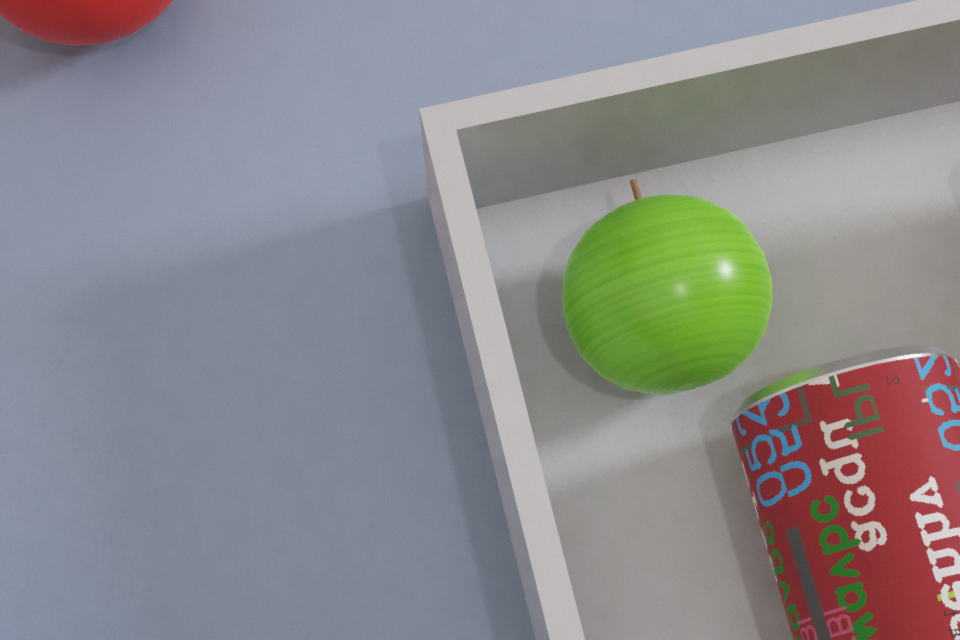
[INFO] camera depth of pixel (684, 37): 23 inches.
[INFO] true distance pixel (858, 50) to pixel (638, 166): 4 inches.
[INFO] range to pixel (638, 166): 22 inches.
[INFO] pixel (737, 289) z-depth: 19 inches.
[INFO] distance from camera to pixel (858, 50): 20 inches.
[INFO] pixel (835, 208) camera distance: 22 inches.
